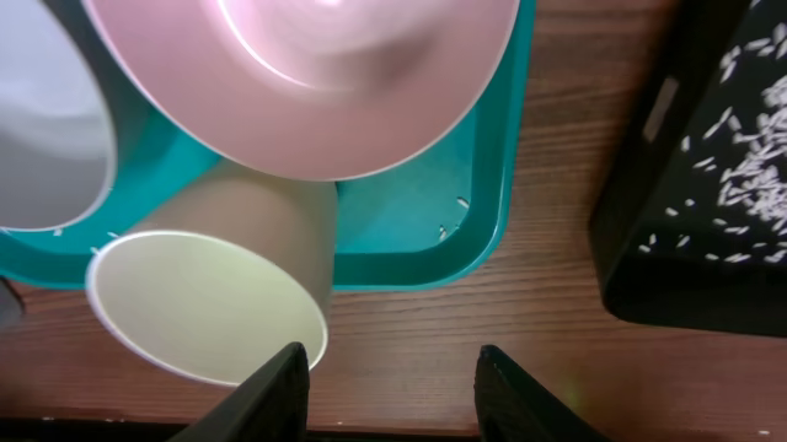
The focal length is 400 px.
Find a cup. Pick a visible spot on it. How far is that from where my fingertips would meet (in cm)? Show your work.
Where the fingertips would meet: at (389, 365), depth ~ 9.5 cm
Cup: at (209, 283), depth ~ 15.9 cm
Ahead = object depth - fingertip depth = 15.9 - 9.5 = 6.4 cm
Right of the fingertips ~ -7.2 cm
Down from the fingertips ~ -0.9 cm
Total distance = sqrt(ahead**2 + right**2 + down**2) = sqrt(6.4**2 + (-7.2)**2 + (-0.9)**2) = 9.7 cm
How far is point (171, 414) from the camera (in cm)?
35.5
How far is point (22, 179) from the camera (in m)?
0.175
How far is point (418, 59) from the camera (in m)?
0.147
